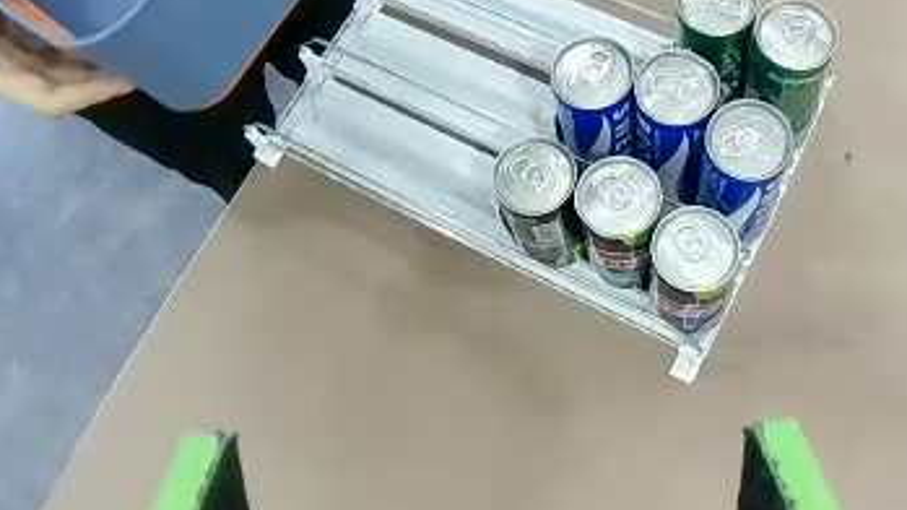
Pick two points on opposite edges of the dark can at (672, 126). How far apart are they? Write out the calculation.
Physical size ≈ 4.1 cm
Endpoints: (638, 126), (705, 126)
Apparent size = 705 - 638 = 67 px
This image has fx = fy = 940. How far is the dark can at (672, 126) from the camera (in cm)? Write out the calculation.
Depth = focal length · physical size / apparent size = 940 · 4.1 / 67 = 57.5 cm
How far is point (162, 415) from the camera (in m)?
0.66
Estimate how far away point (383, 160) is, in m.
0.71
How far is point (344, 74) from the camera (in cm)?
74.7
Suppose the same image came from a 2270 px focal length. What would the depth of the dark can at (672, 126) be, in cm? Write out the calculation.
Depth = focal length · physical size / apparent size = 2270 · 4.1 / 67 = 138.9 cm
